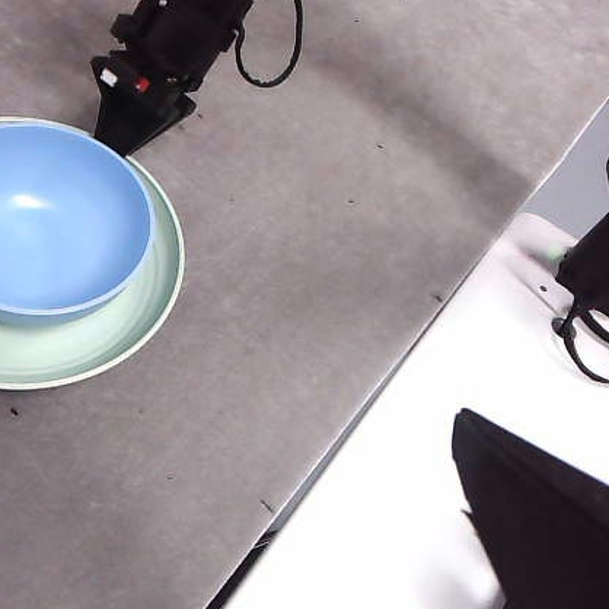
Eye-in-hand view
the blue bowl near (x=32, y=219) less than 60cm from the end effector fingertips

Yes.

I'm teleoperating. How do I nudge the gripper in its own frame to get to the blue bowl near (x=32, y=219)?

Left 12.4cm / down 5.5cm / forward 33.7cm.

